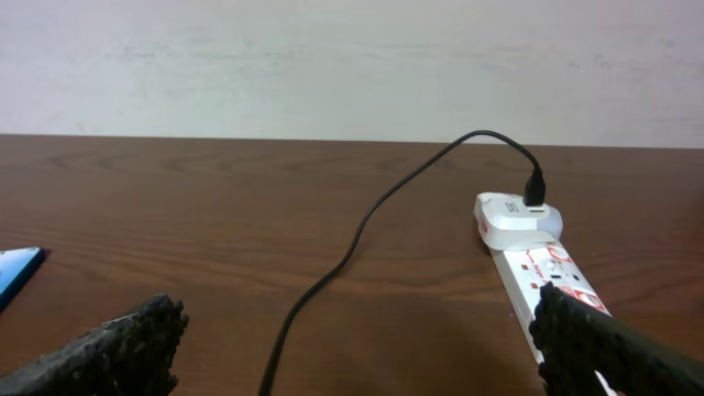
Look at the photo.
**how much do we shift the wrist sideways to center the fingers on the phone located at (20, 260)
(in cm) Just the number. Count right as positive.**
-33.1

**Depth to the phone located at (20, 260), please. (in cm) Just the number.**
35.5

